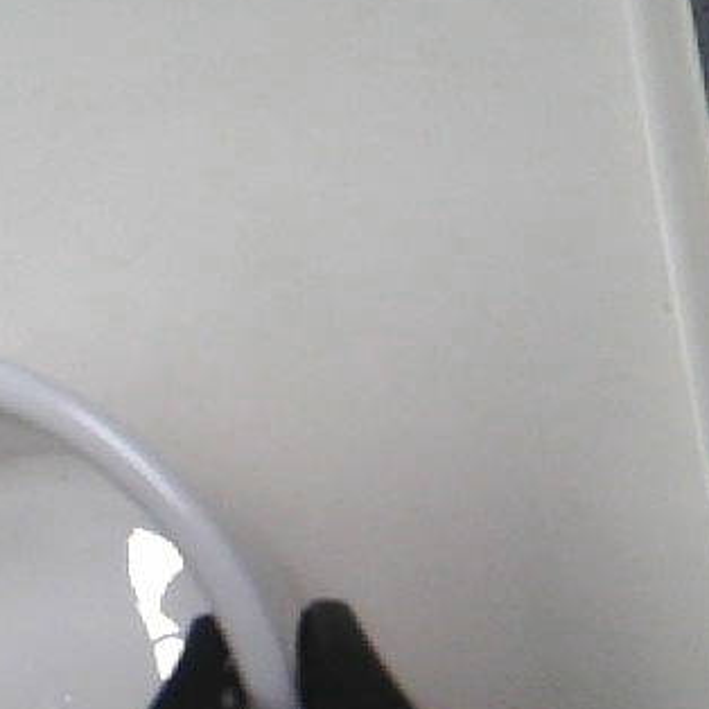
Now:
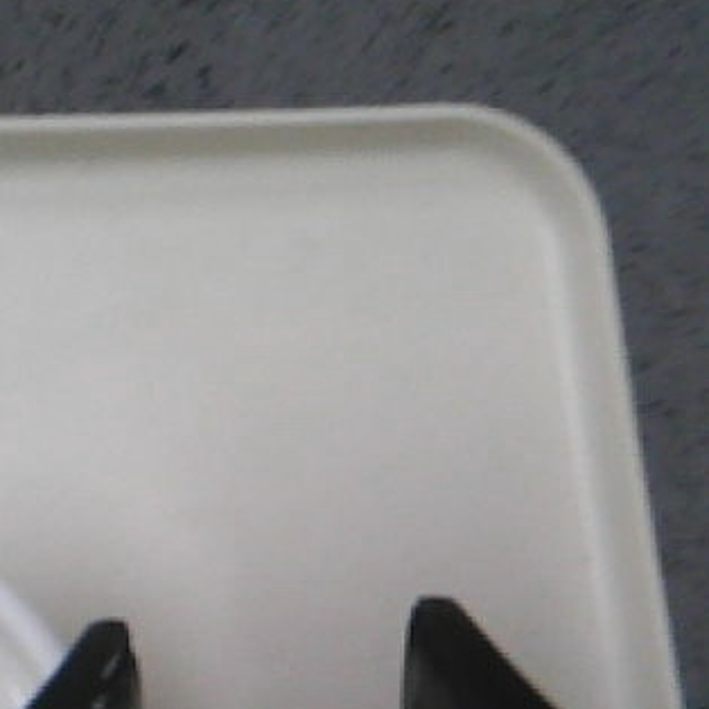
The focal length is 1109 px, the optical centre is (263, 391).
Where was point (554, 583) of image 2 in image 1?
[627, 331]
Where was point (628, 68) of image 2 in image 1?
out of view
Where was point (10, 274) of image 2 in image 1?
[69, 27]
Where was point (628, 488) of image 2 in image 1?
[705, 233]
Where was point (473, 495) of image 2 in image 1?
[546, 246]
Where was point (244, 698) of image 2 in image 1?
[324, 446]
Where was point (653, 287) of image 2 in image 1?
out of view
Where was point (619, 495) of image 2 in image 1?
[695, 241]
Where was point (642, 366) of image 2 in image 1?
out of view
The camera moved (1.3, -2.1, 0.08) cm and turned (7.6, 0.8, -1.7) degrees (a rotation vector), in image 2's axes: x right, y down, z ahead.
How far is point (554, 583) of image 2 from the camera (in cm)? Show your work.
Match in image 1: (627, 331)
Lens distortion: small
Corrected for the turn = (627, 331) rotated by (-7.6, -0.8, 1.7) degrees = (610, 489)
Parallax in y = 489 − 583 = -94 px
Pixels from centre = 489 − 391 = 98 px
Depth = (focal length × move down − pixels from centre × move ahead) ÷ parallax = (1109 × (-2.1) − 98 × 0.08) ÷ (-94) = (-2328.9 − 7.84) ÷ (-94) = -2336.74 ÷ (-94) = 24.9 cm
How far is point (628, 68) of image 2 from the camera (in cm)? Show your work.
Match in image 1: out of view, so can't triangulate
Depth by eye ≈ 28.7 cm
